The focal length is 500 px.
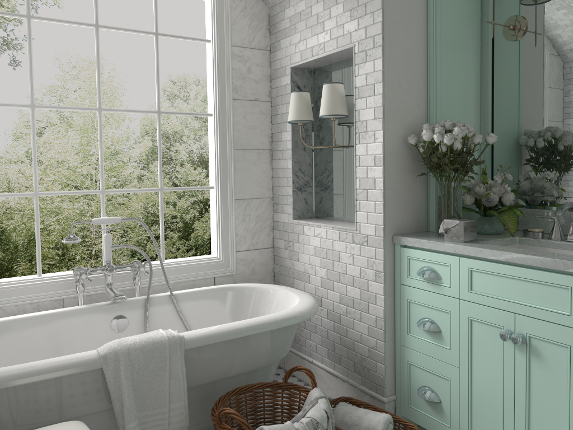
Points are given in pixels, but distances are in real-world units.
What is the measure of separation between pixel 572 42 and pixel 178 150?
6942 mm

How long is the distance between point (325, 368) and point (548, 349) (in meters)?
1.55

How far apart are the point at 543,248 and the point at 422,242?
62 cm

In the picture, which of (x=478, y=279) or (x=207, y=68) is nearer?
(x=478, y=279)

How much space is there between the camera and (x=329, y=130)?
3.48 metres

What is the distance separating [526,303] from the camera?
2171mm

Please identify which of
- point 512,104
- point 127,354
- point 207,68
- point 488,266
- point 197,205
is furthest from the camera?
point 197,205

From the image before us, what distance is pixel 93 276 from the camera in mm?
3116

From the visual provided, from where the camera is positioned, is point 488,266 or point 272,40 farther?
point 272,40

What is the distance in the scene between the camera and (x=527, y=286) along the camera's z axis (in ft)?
7.11

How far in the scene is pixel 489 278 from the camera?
233 cm

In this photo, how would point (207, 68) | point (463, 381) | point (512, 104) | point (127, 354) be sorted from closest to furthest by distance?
point (127, 354) < point (463, 381) < point (512, 104) < point (207, 68)

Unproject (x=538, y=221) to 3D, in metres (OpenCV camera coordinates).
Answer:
(1.44, 0.16, 2.84)

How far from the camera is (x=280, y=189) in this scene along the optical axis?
12.2ft

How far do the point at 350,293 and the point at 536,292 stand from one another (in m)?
1.17

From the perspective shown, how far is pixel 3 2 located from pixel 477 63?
698 centimetres

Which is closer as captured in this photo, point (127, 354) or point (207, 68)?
point (127, 354)

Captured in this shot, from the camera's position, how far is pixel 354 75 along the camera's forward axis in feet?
9.67

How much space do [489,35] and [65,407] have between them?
304cm

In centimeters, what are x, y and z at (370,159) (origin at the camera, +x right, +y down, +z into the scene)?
(48, -20, 287)

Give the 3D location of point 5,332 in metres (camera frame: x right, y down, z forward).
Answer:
(-1.48, 0.73, 2.61)

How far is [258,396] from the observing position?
95.8 inches

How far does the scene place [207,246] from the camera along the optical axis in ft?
29.7
